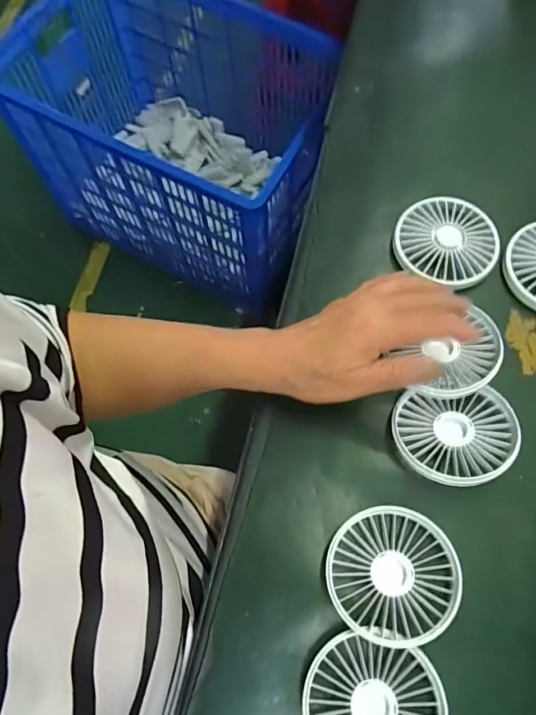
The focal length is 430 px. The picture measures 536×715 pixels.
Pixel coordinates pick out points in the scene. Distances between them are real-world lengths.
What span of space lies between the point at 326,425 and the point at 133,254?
106.6 centimetres

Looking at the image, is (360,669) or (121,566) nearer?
(121,566)

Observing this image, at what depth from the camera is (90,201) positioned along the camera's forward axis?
1.20 metres

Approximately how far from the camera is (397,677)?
245mm

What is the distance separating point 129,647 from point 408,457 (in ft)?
0.69

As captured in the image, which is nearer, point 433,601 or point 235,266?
point 433,601

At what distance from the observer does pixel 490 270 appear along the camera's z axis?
0.37 meters

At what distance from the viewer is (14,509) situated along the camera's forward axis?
0.18 m

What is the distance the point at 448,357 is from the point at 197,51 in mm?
1224

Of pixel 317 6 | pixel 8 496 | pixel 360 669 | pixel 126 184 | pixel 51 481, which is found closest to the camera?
pixel 8 496

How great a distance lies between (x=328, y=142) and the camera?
1.506 feet

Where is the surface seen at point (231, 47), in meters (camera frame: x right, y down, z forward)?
(-0.080, -0.723, 1.202)

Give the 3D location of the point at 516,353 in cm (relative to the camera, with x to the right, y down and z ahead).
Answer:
(20.5, 0.0, 35.1)

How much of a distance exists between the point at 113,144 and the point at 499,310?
81.3 cm

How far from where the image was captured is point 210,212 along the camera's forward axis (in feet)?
3.09

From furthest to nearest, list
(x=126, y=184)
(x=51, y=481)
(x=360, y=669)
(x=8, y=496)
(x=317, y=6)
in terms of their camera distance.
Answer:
(x=317, y=6) → (x=126, y=184) → (x=360, y=669) → (x=51, y=481) → (x=8, y=496)

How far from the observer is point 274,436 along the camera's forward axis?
33.4 centimetres

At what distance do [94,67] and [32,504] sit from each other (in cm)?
131.7

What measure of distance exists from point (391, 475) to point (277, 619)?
0.439 feet

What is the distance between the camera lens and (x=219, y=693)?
253mm

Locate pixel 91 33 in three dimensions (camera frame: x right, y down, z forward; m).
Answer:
(-0.402, -0.726, 1.180)

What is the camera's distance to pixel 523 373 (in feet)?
1.12

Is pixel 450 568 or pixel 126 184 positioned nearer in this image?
pixel 450 568
